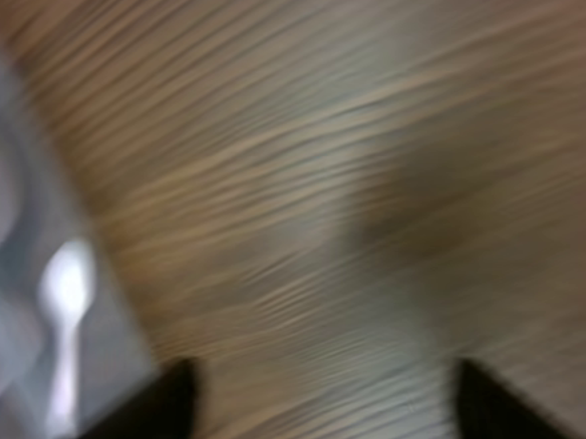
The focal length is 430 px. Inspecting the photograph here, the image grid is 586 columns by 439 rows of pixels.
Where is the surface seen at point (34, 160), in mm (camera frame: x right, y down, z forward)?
(-163, -37, 281)

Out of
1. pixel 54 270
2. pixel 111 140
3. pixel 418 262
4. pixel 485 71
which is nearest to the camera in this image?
pixel 485 71

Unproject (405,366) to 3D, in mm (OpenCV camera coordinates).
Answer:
(69, 90, 262)

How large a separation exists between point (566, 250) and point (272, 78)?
0.190m

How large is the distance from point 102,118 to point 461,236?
0.225 m

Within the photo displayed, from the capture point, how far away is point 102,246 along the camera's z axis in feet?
0.940

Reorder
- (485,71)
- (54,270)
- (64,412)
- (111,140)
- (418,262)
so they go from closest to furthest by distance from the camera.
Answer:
1. (485,71)
2. (418,262)
3. (111,140)
4. (54,270)
5. (64,412)

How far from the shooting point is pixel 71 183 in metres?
0.283

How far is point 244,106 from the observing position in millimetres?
252

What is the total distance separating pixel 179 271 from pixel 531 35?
242mm

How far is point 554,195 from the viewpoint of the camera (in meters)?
0.227

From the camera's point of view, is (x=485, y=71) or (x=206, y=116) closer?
(x=485, y=71)

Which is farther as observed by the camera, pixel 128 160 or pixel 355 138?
pixel 128 160

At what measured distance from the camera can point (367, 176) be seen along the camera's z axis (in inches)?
9.65

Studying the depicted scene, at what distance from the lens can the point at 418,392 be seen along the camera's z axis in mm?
263

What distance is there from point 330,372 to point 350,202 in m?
0.110

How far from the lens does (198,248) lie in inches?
10.78

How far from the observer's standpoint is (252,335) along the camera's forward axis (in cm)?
27.8

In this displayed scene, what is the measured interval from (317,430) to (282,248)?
12.4 cm

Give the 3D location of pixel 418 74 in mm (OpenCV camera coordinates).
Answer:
(68, -78, 230)

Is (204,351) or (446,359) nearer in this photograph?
(446,359)

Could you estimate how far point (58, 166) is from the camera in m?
0.282

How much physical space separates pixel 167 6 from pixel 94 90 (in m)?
0.068
